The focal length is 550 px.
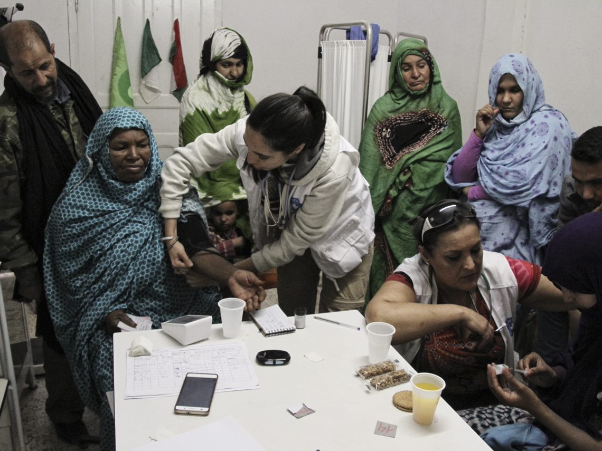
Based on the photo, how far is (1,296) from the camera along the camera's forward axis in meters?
2.02

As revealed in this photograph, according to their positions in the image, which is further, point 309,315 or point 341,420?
point 309,315

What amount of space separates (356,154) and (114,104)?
2.80 m

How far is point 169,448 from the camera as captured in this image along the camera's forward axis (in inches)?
45.1

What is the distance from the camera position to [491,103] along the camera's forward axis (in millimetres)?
2616

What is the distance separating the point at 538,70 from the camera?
3340 millimetres

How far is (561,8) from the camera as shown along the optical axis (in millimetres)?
3164

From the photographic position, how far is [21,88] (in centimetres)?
214

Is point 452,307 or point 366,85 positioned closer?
point 452,307

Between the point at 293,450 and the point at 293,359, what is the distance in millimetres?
376

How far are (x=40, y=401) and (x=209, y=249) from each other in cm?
129

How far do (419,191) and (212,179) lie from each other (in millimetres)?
1068

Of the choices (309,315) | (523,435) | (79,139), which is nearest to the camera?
(523,435)

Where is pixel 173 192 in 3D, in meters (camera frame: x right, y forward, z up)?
(-0.46, 2.02, 0.12)

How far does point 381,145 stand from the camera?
2.97m

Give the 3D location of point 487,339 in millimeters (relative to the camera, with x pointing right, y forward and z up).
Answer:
(582, 1720, -356)

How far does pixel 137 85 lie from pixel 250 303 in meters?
3.07

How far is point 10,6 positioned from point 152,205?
9.23 feet

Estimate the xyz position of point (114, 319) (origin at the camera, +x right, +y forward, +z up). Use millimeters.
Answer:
(-654, 1937, -329)

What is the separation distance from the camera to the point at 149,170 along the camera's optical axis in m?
2.09

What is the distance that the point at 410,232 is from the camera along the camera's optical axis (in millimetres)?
2916

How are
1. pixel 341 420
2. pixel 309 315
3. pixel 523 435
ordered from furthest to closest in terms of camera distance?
1. pixel 309 315
2. pixel 523 435
3. pixel 341 420

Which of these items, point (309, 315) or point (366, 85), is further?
point (366, 85)
